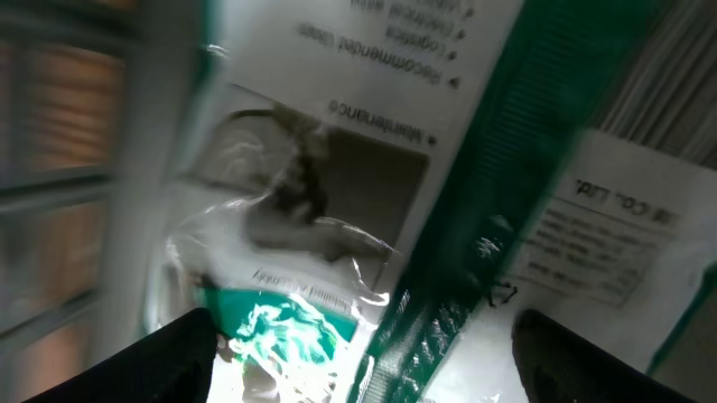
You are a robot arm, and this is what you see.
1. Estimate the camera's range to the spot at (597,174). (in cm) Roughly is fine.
The camera is 8cm from the spot at (597,174).
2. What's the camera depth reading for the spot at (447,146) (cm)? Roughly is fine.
Close to 8cm.
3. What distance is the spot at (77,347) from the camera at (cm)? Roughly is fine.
10cm or so.
